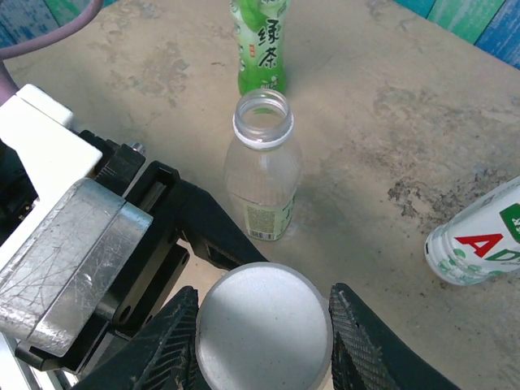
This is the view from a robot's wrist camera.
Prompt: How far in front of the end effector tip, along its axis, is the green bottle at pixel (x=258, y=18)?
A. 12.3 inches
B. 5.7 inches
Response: A

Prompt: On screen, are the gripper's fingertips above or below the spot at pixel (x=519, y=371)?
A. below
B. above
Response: B

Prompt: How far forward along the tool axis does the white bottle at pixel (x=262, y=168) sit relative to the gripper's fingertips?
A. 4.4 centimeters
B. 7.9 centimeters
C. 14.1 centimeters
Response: C

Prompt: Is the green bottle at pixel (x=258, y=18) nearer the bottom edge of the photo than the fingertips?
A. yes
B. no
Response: B

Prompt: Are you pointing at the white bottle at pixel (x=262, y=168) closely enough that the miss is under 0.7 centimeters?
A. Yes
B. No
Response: B

